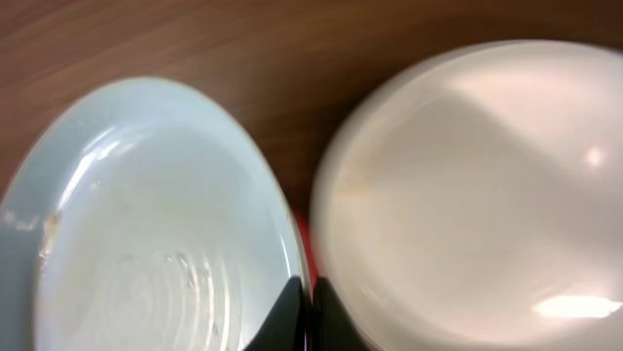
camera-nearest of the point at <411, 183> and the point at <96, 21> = the point at <411, 183>
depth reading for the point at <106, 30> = 24.2 centimetres
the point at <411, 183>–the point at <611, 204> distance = 9.8 centimetres
